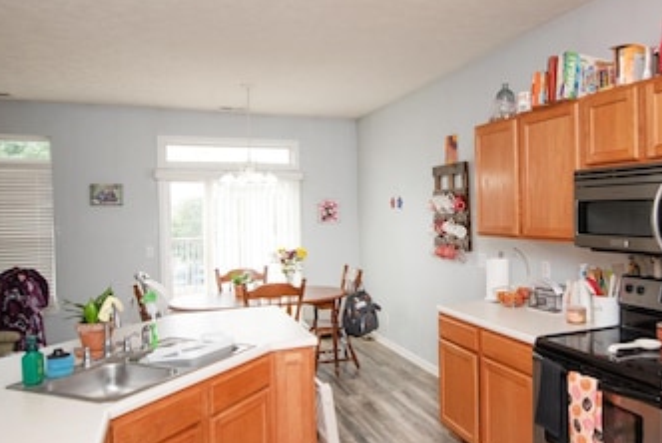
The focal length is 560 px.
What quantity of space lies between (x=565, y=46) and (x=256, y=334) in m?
2.46

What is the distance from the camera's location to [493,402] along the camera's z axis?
297 cm

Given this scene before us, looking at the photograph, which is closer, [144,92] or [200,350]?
[200,350]

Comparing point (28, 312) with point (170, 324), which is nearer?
point (170, 324)

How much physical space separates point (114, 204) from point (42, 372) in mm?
4149

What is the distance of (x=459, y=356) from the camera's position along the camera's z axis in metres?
3.32

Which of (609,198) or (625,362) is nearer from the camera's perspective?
(625,362)

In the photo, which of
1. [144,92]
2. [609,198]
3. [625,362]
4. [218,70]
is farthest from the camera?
[144,92]

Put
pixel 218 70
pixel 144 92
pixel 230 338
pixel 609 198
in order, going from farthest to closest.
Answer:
pixel 144 92 → pixel 218 70 → pixel 230 338 → pixel 609 198

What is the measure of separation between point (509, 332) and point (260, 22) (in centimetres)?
234

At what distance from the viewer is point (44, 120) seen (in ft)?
19.7

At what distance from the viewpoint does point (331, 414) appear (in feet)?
9.57

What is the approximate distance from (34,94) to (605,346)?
541cm

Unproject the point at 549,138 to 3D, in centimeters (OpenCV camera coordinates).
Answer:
(121, -46, 290)

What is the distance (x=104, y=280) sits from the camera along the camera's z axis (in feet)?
20.4

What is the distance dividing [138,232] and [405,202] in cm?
285

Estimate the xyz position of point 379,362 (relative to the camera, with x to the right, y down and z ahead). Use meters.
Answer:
(0.51, 1.37, 5.44)

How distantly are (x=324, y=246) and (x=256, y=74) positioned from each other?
8.66ft

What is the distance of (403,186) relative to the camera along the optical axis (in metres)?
5.61

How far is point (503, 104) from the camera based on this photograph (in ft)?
11.4

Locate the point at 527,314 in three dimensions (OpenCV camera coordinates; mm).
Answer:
(1165, 545, 3135)

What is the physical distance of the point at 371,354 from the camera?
5.76m

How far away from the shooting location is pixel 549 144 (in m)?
2.90
